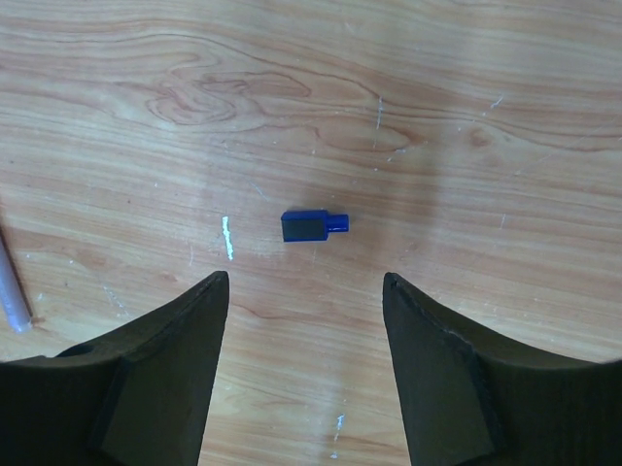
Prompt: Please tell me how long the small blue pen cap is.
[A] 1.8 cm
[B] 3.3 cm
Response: [B] 3.3 cm

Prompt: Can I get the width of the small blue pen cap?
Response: 1.4 cm

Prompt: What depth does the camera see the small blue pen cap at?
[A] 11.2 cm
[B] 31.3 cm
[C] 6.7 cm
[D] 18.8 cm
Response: [D] 18.8 cm

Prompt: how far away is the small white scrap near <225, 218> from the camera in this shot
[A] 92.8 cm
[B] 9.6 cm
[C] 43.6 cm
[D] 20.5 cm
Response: [D] 20.5 cm

